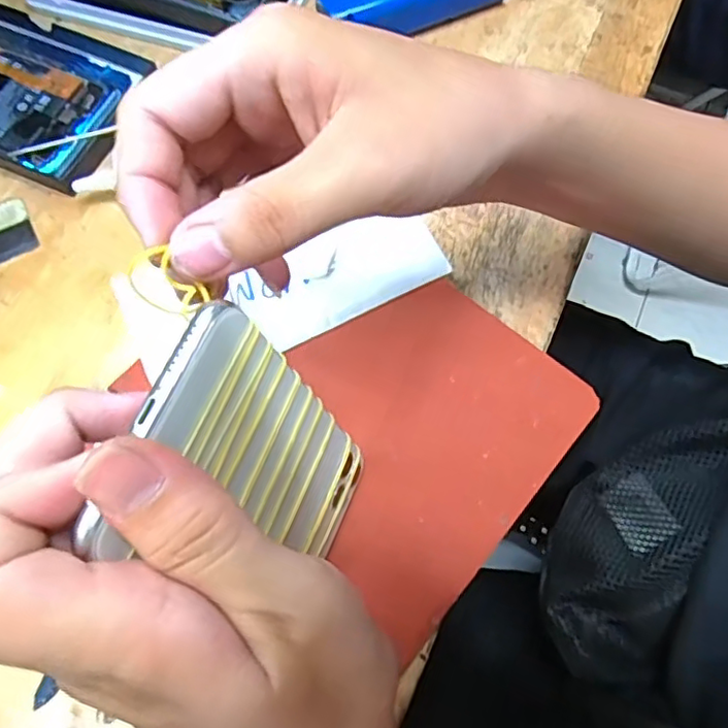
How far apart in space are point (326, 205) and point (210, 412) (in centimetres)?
6.8

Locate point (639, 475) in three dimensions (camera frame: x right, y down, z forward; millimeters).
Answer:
(166, 67, 368)

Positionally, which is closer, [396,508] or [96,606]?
[96,606]

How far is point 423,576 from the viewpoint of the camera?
0.289 metres

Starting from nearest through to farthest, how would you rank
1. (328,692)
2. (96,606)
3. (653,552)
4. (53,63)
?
(96,606) < (328,692) < (653,552) < (53,63)

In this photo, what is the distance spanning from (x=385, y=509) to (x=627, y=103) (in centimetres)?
20.7

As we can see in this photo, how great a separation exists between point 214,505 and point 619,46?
41.9 cm

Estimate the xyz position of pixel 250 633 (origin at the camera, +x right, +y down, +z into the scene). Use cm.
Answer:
(-2.6, 6.3, 15.2)

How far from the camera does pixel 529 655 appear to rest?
0.398 m

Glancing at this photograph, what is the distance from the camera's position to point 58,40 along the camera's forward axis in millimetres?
426

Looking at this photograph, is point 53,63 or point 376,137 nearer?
point 376,137

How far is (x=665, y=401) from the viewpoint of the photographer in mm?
403

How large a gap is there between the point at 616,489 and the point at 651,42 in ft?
0.996

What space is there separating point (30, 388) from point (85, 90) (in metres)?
0.193

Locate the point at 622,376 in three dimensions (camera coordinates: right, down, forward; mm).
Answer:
(174, 9, 412)

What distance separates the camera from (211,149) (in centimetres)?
21.0

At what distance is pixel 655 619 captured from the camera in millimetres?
342

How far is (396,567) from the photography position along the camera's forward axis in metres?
0.290

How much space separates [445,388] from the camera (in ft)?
1.054

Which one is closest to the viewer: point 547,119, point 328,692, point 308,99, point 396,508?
point 328,692

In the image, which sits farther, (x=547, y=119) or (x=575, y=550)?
(x=575, y=550)

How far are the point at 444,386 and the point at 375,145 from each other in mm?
164

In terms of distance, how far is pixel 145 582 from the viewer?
15.0 cm
